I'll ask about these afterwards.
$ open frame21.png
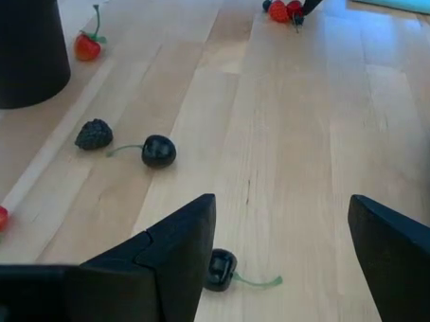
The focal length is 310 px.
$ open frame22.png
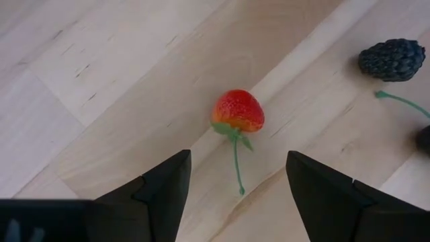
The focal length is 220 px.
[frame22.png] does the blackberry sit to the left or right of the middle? right
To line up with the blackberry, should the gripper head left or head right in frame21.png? left
